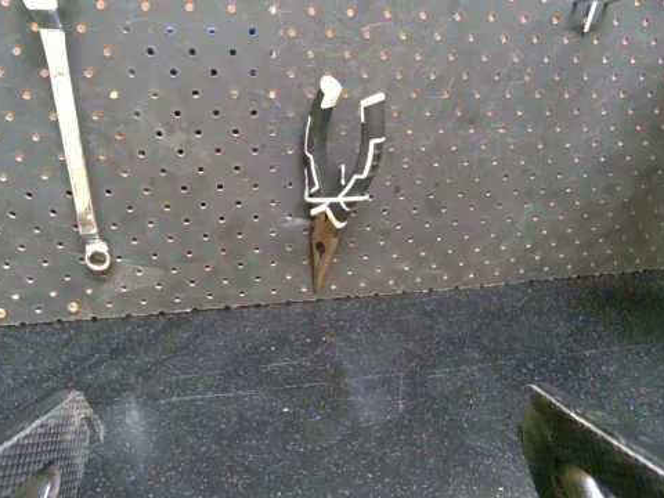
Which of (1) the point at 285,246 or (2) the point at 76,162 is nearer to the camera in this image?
(2) the point at 76,162

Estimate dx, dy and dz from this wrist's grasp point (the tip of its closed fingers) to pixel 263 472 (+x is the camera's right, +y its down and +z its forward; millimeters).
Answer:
(-30, 87, 148)

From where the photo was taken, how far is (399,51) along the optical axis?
0.314m

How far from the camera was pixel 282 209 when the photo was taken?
1.120 feet

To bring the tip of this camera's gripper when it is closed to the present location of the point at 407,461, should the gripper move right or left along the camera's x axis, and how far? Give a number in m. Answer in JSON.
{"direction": "right", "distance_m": 0.051}

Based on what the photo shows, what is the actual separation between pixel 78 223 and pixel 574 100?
15.10 inches

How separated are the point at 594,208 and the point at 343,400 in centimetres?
28.3

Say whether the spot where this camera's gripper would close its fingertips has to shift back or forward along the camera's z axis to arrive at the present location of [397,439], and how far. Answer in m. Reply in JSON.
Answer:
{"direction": "forward", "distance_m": 0.177}

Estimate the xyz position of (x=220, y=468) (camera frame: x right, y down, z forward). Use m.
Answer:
(-0.062, 0.122, 0.243)

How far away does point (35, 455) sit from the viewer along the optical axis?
0.067 metres

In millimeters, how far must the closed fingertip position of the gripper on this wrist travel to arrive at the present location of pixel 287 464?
177

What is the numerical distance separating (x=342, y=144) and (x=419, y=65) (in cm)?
7.6

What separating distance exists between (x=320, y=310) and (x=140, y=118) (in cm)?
20.1

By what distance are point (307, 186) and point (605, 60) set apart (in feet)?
0.809

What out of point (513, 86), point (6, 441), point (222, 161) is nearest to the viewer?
point (6, 441)

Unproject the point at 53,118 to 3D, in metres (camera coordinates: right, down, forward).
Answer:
(-0.179, -0.084, 0.272)

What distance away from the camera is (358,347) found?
0.341 meters

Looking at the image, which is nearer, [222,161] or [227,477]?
[227,477]

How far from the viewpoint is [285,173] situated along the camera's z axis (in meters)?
0.330

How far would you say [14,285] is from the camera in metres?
0.310

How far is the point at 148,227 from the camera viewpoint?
0.319 metres

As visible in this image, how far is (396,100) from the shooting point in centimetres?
32.8

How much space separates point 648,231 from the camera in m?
0.439

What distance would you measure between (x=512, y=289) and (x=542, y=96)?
0.170 m

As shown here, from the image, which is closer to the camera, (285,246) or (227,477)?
(227,477)

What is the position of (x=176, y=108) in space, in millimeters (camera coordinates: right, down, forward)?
(-103, -93, 289)

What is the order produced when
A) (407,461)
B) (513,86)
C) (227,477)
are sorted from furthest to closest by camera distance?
(513,86), (407,461), (227,477)
